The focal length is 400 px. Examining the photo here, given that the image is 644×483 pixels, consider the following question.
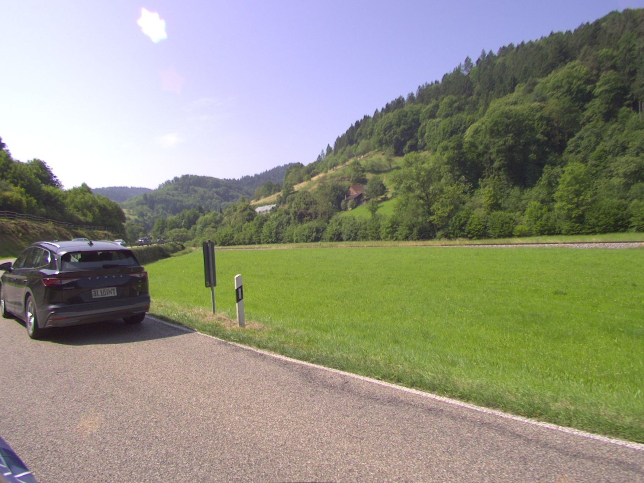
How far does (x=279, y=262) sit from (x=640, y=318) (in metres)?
42.6

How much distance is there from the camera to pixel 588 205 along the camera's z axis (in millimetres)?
78386

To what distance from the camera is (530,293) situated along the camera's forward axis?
1967cm

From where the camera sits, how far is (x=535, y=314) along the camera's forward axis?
14.6 metres

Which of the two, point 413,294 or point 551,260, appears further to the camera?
point 551,260

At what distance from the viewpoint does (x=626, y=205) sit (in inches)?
2986

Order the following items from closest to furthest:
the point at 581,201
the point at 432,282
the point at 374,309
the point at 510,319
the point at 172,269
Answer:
the point at 172,269
the point at 510,319
the point at 374,309
the point at 432,282
the point at 581,201

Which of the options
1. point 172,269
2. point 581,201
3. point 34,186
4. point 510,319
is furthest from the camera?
point 581,201

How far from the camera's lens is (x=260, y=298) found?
76.7 ft

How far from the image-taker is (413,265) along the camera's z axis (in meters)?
36.2

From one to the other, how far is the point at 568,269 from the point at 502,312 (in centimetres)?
1635

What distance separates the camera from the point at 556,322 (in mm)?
13409

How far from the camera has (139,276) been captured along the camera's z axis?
577 cm

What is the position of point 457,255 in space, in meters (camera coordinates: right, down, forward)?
(14.28, 1.43, 42.92)

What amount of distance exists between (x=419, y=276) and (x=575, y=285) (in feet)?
33.7

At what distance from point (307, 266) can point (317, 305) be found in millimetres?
22491

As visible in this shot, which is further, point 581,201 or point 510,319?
point 581,201

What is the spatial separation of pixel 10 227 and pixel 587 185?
305 ft

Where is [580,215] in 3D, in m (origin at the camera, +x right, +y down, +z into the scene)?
(49.27, -4.89, 78.47)

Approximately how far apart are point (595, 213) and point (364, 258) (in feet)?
180

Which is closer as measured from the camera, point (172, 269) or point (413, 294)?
point (172, 269)

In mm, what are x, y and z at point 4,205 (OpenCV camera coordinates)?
(-42549, -4678, 52270)

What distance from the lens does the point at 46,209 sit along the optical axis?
68.9 m
